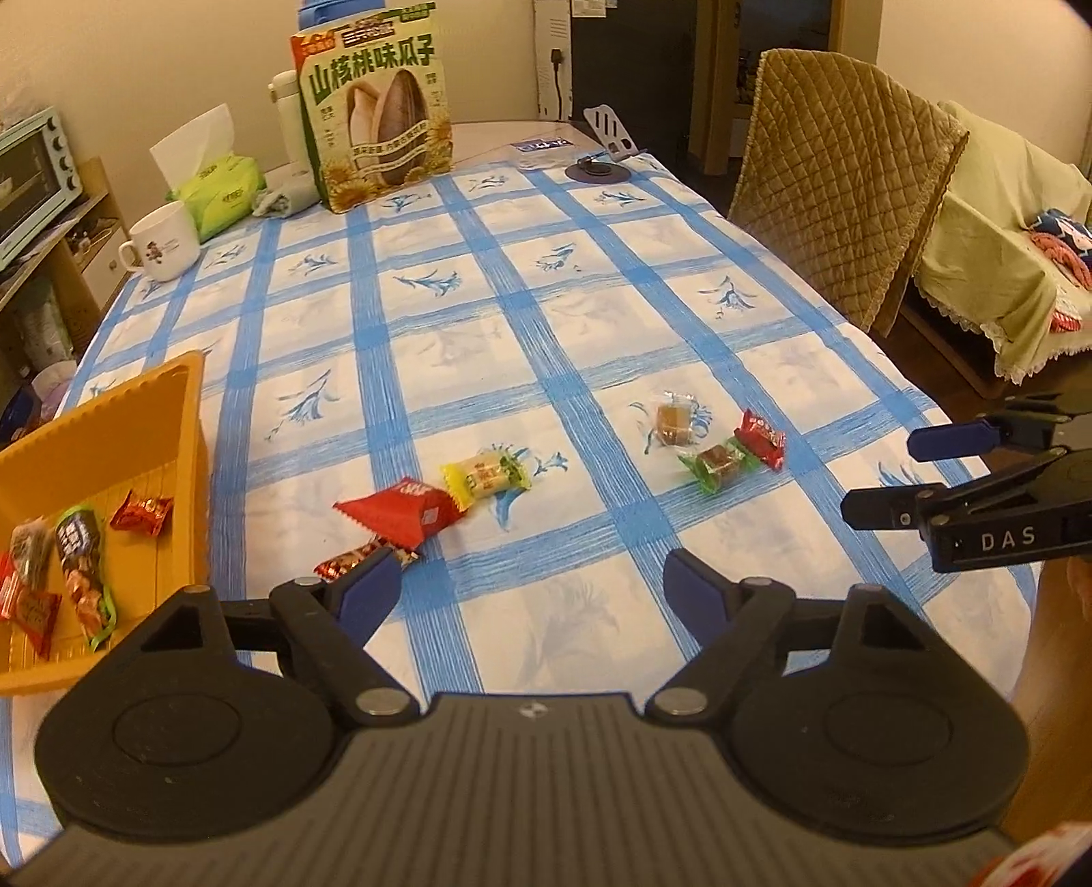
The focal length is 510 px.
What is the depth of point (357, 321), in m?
0.40
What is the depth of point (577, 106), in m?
0.90
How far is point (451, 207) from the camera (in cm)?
54.6
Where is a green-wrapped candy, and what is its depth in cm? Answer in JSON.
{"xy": [717, 462], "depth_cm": 27.3}
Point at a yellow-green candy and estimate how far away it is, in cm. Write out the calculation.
Position in the image: (486, 476)
Edges: (477, 454), (493, 495)
Size in pixels = √((493 − 477)² + (495 − 454)²) = 44 px
Actual size ≈ 2.6 cm
Depth = focal length × actual size / size in pixels = 510 × 2.6 / 44 = 30.1 cm
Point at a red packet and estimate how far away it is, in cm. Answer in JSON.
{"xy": [400, 519], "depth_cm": 22.8}
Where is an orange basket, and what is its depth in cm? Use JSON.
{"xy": [171, 437], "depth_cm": 29.5}
